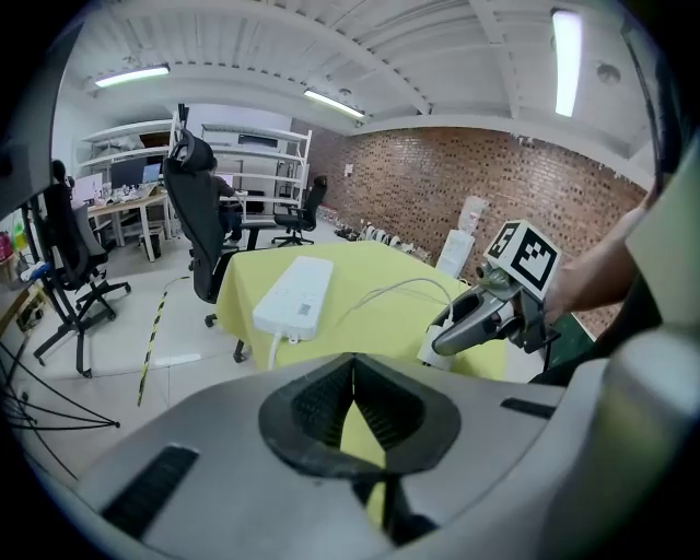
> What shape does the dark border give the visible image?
The dark corners give it a rounded, circular fisheye look.
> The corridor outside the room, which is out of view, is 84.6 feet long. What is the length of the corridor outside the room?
84.6 feet
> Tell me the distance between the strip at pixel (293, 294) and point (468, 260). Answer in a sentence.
From the strip at pixel (293, 294) to point (468, 260) it is 2.59 m.
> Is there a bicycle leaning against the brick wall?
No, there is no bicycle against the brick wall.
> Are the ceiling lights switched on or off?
Switched on
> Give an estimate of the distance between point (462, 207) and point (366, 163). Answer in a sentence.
The actual distance between point (462, 207) and point (366, 163) is close to 2.27 m.
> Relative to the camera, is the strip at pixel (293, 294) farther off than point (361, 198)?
no
